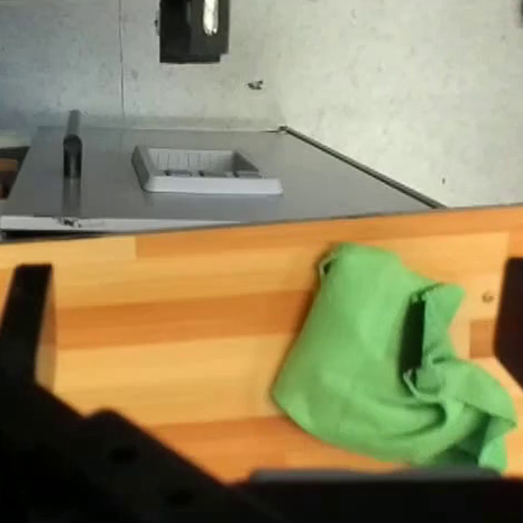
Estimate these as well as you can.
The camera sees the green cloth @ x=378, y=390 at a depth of fifty-six centimetres.
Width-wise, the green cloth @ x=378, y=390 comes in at fifteen centimetres.
